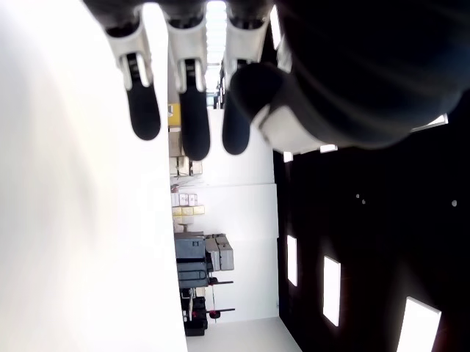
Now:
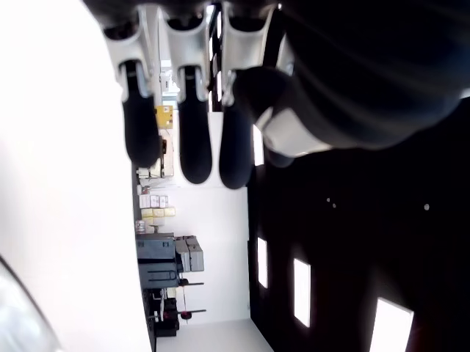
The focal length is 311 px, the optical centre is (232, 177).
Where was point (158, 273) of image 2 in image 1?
[187, 273]
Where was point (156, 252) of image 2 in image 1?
[186, 252]
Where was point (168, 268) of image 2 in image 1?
[198, 267]
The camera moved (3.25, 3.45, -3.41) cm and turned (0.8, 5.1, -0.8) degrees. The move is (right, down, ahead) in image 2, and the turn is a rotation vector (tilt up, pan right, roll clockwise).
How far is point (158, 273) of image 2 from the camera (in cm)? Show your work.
Match in image 1: (187, 273)
Lens distortion: too large to triangulate
Depth by eye ≈ 405.3 cm
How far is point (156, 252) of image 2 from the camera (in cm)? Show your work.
Match in image 1: (186, 252)
Lens distortion: small
Corrected for the turn = (186, 252) rotated by (-0.8, -5.1, 0.8) degrees = (156, 257)
Shift in y = 257 − 252 = 5 px, too small to triangulate
Depth by eye ≈ 413.8 cm
